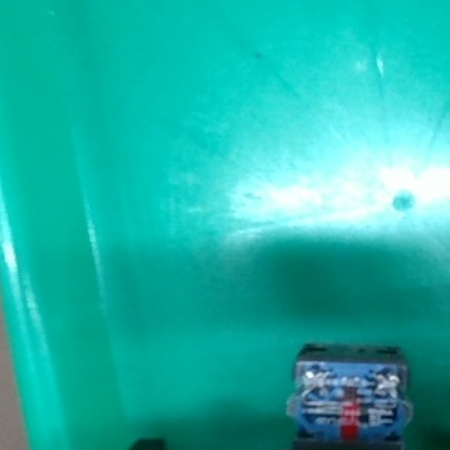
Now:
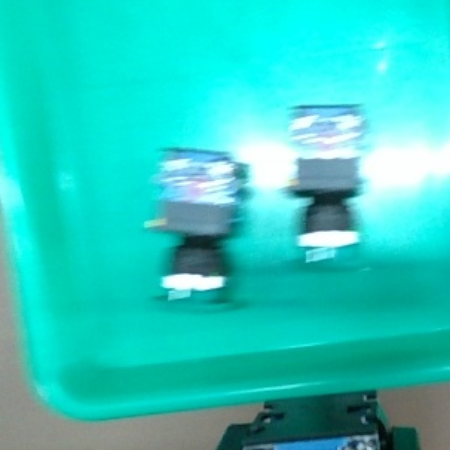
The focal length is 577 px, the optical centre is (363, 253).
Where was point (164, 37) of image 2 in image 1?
[273, 164]
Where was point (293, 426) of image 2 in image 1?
moved
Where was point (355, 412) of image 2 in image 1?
moved
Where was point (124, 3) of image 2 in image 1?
[210, 115]
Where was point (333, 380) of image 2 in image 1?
out of view
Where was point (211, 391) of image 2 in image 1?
out of view
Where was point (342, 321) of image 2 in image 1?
out of view
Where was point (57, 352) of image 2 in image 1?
out of view
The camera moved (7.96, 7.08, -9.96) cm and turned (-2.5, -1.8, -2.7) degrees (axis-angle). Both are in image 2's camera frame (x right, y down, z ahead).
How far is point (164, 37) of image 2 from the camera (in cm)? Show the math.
In image 1: (273, 164)
Lens distortion: small
With the camera's turn undone = (273, 164) rotated by (2.5, 1.8, 2.7) degrees = (296, 135)
Disparity in x = 296 - 164 = 132 px
Pixels from centre = 296 - 363 = -67 px
Depth = (focal length · move right - pixels from centre · move ahead) / disparity = (577 · 7.96 - (-67) · (-9.96)) / 132 = (4592.92 - 667.32) / 132 = 3925.6 / 132 = 29.7 cm
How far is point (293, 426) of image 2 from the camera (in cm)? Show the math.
In image 1: it moved, so can't triangulate
Estimated depth ≈ 14.5 cm
